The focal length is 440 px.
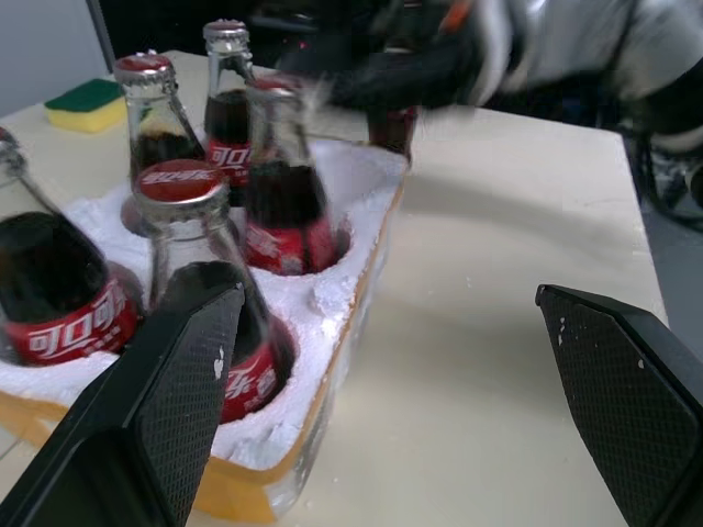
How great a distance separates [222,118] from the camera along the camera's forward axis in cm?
29.5

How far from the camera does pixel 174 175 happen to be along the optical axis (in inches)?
5.60

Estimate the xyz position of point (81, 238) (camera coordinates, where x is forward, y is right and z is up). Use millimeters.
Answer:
(194, -121, 12)

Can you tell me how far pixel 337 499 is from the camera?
234mm

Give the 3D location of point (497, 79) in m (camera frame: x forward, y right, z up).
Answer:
(0.232, 0.079, 0.100)

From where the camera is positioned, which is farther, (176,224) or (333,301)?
(333,301)

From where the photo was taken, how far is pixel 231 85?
0.947 feet

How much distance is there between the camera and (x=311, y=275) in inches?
9.21

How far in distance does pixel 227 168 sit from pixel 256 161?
0.315 feet

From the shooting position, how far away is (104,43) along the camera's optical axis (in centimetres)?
87.4

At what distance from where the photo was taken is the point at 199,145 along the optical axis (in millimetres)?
254

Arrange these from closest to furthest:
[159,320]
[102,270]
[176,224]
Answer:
[159,320]
[176,224]
[102,270]

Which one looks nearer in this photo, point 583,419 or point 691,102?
point 583,419

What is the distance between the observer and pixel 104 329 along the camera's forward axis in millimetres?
196

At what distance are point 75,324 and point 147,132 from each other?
0.11m

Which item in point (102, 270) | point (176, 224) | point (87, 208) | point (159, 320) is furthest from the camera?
point (87, 208)

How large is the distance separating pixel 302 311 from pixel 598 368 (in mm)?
151

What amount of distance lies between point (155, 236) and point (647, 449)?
0.14 meters

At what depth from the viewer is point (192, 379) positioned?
0.236 ft

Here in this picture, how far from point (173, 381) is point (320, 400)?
4.96 inches

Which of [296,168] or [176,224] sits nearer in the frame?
[176,224]

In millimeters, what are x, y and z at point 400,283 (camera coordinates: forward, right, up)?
(360, 41, -15)

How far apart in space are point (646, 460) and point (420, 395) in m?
0.23
